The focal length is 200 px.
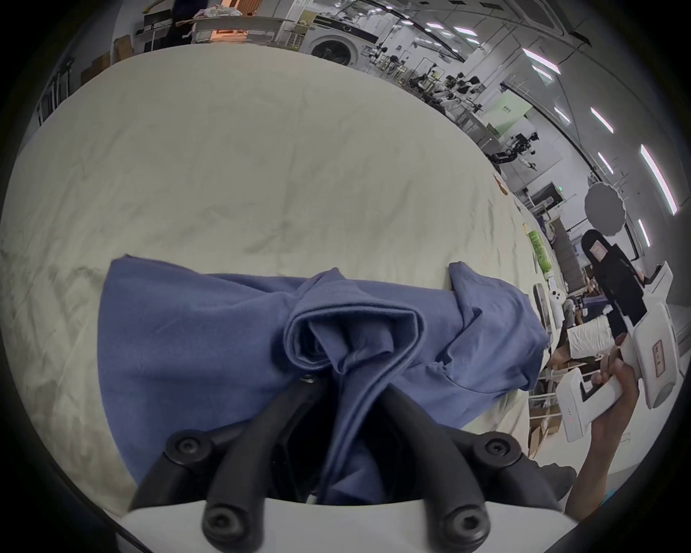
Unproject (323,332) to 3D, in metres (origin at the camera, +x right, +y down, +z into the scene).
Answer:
(-0.010, 0.024, 0.085)

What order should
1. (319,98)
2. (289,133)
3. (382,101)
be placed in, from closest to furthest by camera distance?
1. (289,133)
2. (319,98)
3. (382,101)

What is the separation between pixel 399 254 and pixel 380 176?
106 mm

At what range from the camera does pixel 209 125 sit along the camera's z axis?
0.14 metres

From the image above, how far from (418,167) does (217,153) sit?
0.28 m

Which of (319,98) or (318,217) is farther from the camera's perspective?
(319,98)

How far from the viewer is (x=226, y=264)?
11.6cm

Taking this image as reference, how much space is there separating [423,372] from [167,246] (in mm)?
178

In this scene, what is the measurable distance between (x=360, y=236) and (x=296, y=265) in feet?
0.21

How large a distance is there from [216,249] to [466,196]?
41.3 cm

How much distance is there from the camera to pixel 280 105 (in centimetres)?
20.4

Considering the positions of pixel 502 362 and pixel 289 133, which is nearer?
pixel 502 362

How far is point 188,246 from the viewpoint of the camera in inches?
4.19

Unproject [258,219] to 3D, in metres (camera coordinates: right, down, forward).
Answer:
(-0.064, -0.042, 0.136)

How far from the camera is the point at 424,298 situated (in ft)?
0.40

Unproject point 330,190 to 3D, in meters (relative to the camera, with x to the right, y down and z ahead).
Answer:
(-0.015, -0.080, 0.178)

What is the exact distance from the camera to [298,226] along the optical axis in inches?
5.85

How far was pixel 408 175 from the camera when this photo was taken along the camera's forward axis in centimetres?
25.6

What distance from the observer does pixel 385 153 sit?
0.26 m

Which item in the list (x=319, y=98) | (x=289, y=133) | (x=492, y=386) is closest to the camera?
(x=492, y=386)

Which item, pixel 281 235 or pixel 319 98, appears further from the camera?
pixel 319 98

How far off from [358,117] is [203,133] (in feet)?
0.82

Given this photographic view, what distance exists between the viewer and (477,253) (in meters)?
0.27
